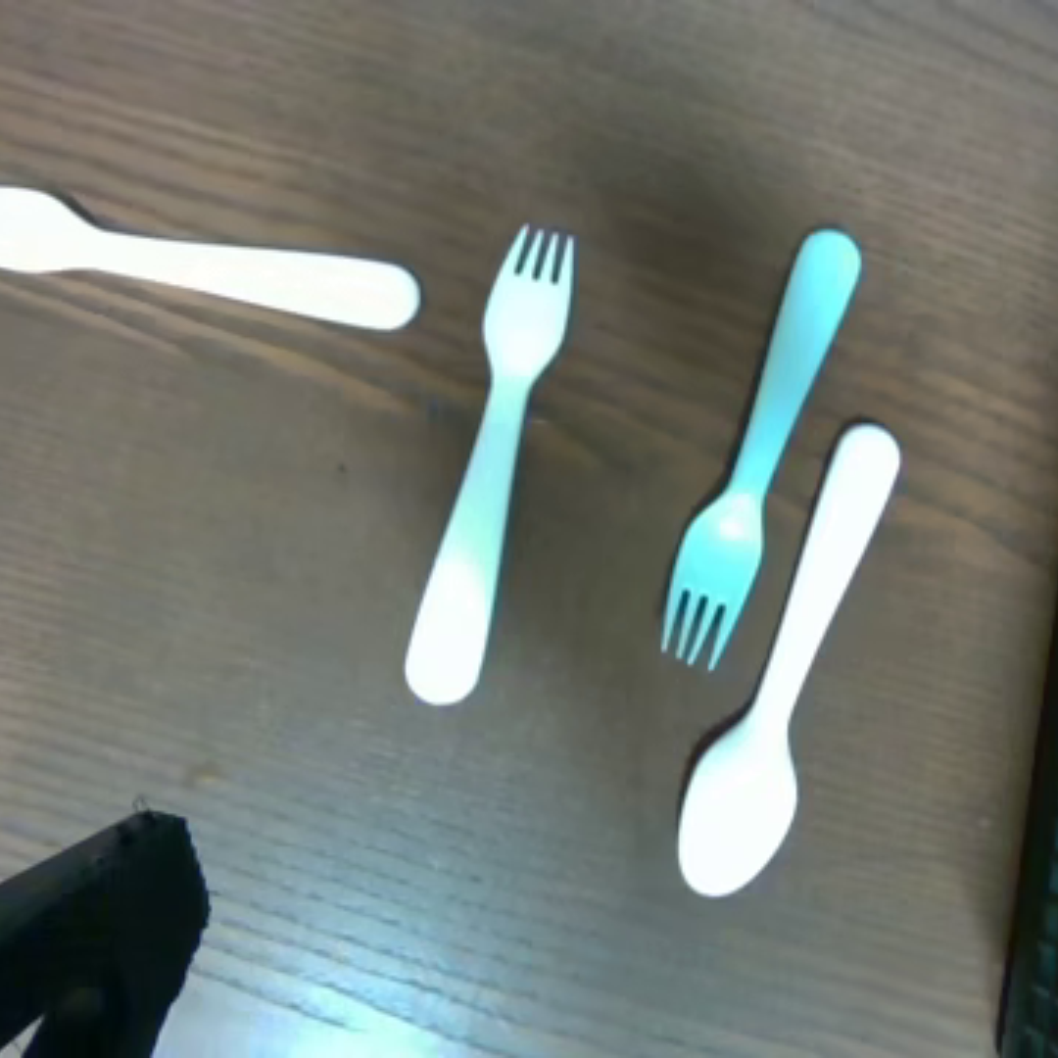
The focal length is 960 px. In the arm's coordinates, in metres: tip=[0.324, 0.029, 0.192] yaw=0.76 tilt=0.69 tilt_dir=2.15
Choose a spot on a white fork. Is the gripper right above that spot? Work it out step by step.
White fork: pixel (16, 230)
Where the gripper would land: (531, 782)
Gap right in the image ≈ -0.168 m
Gap up in the image ≈ 0.168 m
Image right, in the arm's axes = (cos(yaw), sin(yaw)) = (cos(0.76), sin(0.76)) = (0.725, 0.689)
Image up, in the arm's axes = (-sin(yaw), cos(yaw)) = (-0.689, 0.725)
Move = gap right × image right + gap up × image up = -0.168 × (0.725, 0.689) + 0.168 × (-0.689, 0.725) = (-0.238, 0.006) m
Target = tip + move = (0.324, 0.029) + (-0.238, 0.006) = (0.086, 0.035) m
Length of the move = √((-0.238)² + 0.006²) = 0.238 m
Lined up (within 0.02 m)? 0.238 ≥ 0.02, so no
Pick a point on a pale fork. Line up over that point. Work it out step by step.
Pale fork: pixel (530, 298)
Where the gripper would land: (531, 782)
Gap right in the image ≈ -0.005 m
Gap up in the image ≈ 0.154 m
Image right, in the arm's axes = (cos(yaw), sin(yaw)) = (cos(0.76), sin(0.76)) = (0.725, 0.689)
Image up, in the arm's axes = (-sin(yaw), cos(yaw)) = (-0.689, 0.725)
Move = gap right × image right + gap up × image up = -0.005 × (0.725, 0.689) + 0.154 × (-0.689, 0.725) = (-0.110, 0.108) m
Target = tip + move = (0.324, 0.029) + (-0.110, 0.108) = (0.214, 0.137) m
Length of the move = √((-0.110)² + 0.108²) = 0.154 m
Lined up to begin with (within 0.02 m)? 0.154 ≥ 0.02, so no
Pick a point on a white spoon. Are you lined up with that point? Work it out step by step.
White spoon: pixel (739, 792)
Where the gripper would land: (531, 782)
Gap right in the image ≈ 0.064 m
Gap up in the image ≈ -0.003 m
Image right, in the arm's axes = (cos(yaw), sin(yaw)) = (cos(0.76), sin(0.76)) = (0.725, 0.689)
Image up, in the arm's axes = (-sin(yaw), cos(yaw)) = (-0.689, 0.725)
Move = gap right × image right + gap up × image up = 0.064 × (0.725, 0.689) + (-0.003) × (-0.689, 0.725) = (0.048, 0.042) m
Target = tip + move = (0.324, 0.029) + (0.048, 0.042) = (0.372, 0.071) m
Length of the move = √(0.048² + 0.042²) = 0.064 m
Lined up (within 0.02 m)? 0.064 ≥ 0.02, so no
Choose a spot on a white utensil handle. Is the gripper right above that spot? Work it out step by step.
White utensil handle: pixel (865, 468)
Where the gripper would land: (531, 782)
Gap right in the image ≈ 0.108 m
Gap up in the image ≈ 0.102 m
Image right, in the arm's axes = (cos(yaw), sin(yaw)) = (cos(0.76), sin(0.76)) = (0.725, 0.689)
Image up, in the arm's axes = (-sin(yaw), cos(yaw)) = (-0.689, 0.725)
Move = gap right × image right + gap up × image up = 0.108 × (0.725, 0.689) + 0.102 × (-0.689, 0.725) = (0.008, 0.148) m
Target = tip + move = (0.324, 0.029) + (0.008, 0.148) = (0.332, 0.177) m
Length of the move = √(0.008² + 0.148²) = 0.148 m
Lined up (within 0.02 m)? 0.148 ≥ 0.02, so no
